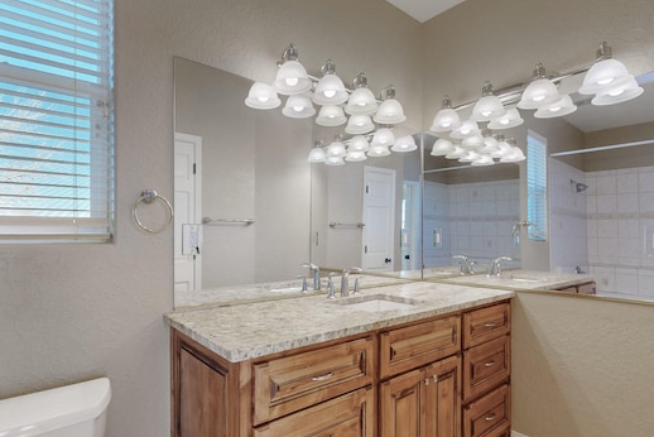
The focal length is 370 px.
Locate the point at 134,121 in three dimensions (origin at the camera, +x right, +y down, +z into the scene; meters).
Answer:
(-0.74, -0.37, 1.49)

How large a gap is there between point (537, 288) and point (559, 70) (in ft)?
4.02

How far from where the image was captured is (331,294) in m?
1.99

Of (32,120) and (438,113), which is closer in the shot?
(32,120)

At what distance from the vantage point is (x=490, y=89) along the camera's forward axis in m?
2.21

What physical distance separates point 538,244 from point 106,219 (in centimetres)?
220

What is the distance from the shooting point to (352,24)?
2.33m

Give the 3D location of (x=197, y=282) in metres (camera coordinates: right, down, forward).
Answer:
(-0.56, 0.28, 1.63)

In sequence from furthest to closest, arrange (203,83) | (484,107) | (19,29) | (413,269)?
(413,269)
(484,107)
(203,83)
(19,29)

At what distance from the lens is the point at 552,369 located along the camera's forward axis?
6.29 ft

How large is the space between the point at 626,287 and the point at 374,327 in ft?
4.33

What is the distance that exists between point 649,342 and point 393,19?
7.88 ft

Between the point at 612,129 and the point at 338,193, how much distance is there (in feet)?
4.84

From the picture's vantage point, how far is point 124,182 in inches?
57.4

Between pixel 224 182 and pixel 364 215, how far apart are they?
989 millimetres

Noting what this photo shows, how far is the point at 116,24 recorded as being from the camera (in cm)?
146

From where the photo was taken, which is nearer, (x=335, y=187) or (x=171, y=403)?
(x=171, y=403)

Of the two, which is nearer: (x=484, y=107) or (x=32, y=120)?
(x=32, y=120)

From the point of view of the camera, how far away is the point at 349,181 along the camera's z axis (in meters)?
2.29

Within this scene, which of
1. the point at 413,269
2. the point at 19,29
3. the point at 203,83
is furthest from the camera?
the point at 413,269

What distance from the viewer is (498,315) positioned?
2006 millimetres

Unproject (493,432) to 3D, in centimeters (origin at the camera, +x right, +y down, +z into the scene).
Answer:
(92, 118, 194)

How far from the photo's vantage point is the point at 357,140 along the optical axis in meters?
2.30
